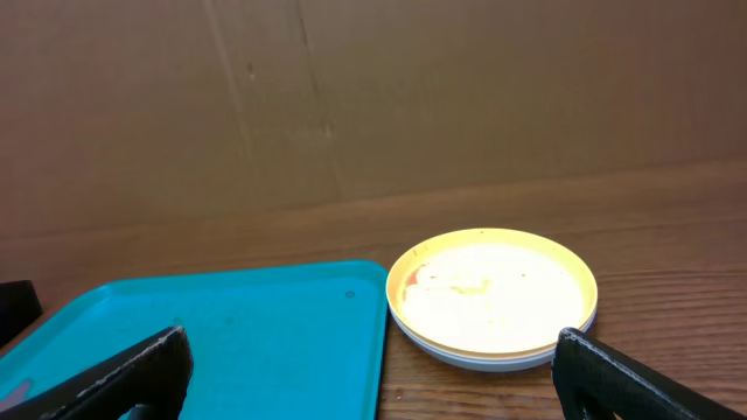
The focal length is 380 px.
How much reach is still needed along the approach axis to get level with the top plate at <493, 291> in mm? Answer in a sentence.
The approach depth from the fingertips to the top plate at <493, 291> is about 228 mm.
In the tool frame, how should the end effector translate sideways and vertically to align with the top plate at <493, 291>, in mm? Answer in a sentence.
Aligning the claw with the top plate at <493, 291> in gripper coordinates takes 117 mm to the right and 153 mm down.
